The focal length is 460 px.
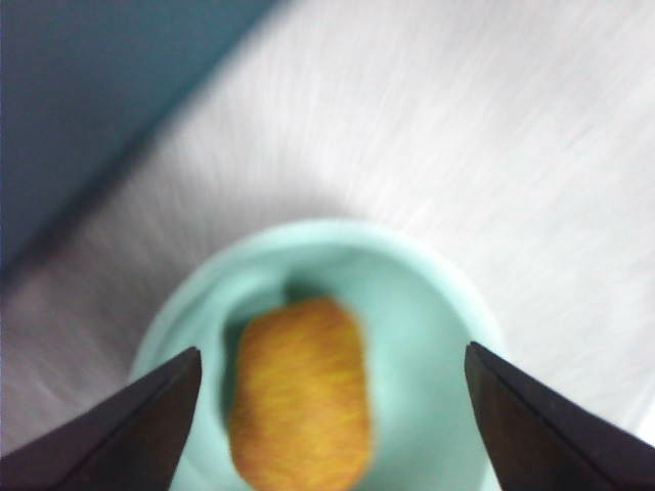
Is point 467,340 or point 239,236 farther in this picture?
point 239,236

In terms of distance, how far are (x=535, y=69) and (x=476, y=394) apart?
0.611ft

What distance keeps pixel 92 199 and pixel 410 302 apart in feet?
0.44

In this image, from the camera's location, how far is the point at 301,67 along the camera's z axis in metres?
0.21

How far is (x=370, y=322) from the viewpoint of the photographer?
193 mm

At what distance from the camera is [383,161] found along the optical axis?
215 mm

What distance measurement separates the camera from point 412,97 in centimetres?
22.1

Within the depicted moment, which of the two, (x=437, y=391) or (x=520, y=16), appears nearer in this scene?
(x=437, y=391)

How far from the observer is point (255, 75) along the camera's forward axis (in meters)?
0.21

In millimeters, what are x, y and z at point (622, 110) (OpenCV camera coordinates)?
(148, -70, 241)

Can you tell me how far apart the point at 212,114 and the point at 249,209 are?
0.147 feet

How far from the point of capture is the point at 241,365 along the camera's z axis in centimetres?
15.9

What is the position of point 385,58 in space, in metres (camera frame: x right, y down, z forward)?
(0.024, -0.089, 0.221)

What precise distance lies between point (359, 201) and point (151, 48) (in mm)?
110

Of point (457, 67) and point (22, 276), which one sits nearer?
point (22, 276)

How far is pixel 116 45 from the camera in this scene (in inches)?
7.72

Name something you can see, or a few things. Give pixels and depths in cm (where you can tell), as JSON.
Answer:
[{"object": "teal bowl", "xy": [447, 298]}, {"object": "brown oval fruit", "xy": [303, 394], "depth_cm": 15.2}]

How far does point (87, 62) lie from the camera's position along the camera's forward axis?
0.19 m
